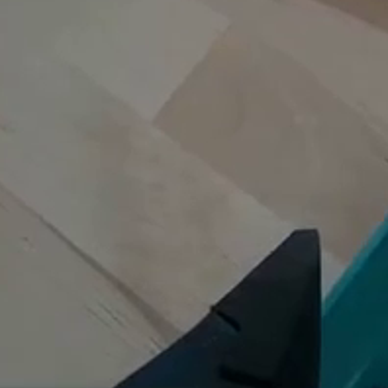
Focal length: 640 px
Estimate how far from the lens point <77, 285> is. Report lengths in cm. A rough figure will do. 22 centimetres
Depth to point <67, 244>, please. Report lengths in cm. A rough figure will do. 22 centimetres
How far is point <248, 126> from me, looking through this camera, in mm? 214 millimetres
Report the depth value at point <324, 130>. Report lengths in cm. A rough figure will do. 21 centimetres
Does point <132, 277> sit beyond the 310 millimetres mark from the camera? nope
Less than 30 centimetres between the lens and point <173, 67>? yep
